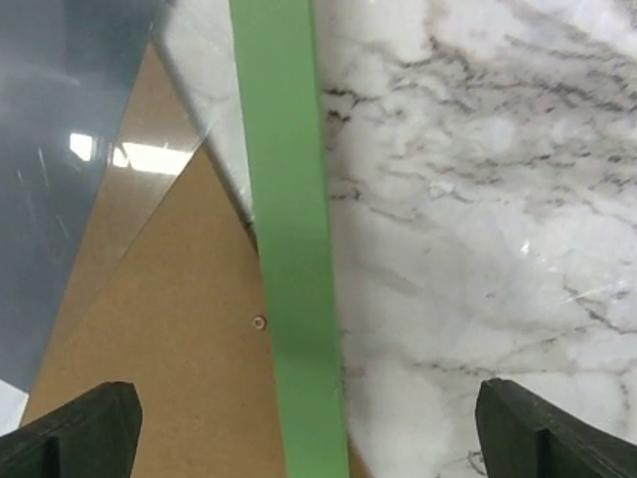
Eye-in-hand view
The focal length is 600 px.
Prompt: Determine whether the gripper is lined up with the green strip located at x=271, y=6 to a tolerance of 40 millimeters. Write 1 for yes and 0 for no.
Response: 0

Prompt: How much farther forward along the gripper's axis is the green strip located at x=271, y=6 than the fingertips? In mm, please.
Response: 72 millimeters

